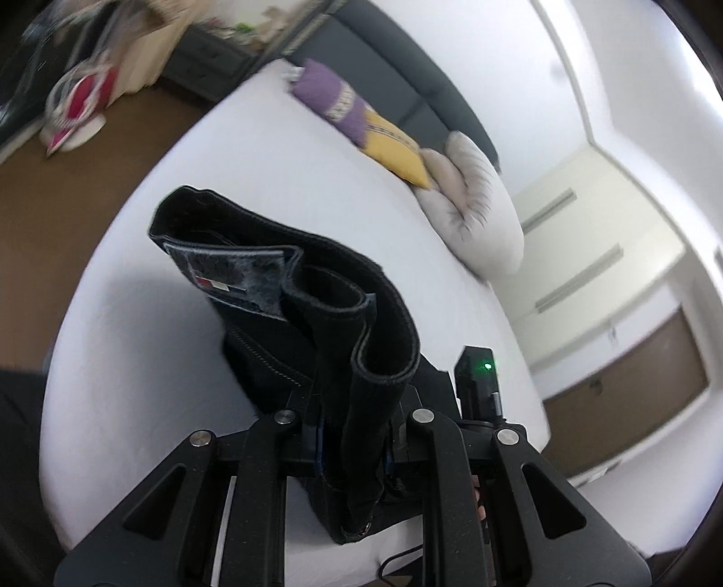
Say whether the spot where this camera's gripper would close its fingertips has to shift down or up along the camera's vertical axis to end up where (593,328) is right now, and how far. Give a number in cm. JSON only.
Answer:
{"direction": "down", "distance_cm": 27.4}

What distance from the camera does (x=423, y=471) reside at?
0.069 metres

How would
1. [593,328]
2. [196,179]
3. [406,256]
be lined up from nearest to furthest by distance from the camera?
[196,179]
[406,256]
[593,328]

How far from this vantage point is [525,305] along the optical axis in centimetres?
267.6

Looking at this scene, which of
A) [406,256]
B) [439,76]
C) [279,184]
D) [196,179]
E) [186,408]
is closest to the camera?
[186,408]

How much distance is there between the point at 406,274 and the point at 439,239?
2.570ft

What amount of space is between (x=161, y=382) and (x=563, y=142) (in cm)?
349.4

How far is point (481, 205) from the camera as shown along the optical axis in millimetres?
1218

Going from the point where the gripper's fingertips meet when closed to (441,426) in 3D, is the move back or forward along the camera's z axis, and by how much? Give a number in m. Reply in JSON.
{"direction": "back", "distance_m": 0.054}

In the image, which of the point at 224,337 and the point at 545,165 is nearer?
the point at 224,337

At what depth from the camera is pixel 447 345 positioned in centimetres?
72.3

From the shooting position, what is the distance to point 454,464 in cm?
6.0

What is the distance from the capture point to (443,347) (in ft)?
2.264

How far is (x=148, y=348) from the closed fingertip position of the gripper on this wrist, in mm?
199

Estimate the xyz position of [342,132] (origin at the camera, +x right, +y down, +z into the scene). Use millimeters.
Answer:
(-45, -797, 1178)

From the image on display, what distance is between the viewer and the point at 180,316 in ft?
0.801

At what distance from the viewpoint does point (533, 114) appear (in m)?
1.804

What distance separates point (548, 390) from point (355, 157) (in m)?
2.942

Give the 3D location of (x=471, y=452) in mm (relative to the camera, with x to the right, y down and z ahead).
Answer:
(36, 46, 70)

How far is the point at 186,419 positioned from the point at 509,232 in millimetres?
1546

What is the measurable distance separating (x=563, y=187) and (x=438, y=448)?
3594mm

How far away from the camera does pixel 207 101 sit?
4.306 feet

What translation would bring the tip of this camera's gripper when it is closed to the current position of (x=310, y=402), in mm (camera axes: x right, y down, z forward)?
(-14, 0, -40)

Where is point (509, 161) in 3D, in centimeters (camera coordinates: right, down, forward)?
(158.8, -138.4, 227.0)

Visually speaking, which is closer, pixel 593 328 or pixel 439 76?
pixel 439 76

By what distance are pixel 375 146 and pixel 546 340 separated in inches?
101.65

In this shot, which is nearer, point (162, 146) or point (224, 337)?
point (224, 337)
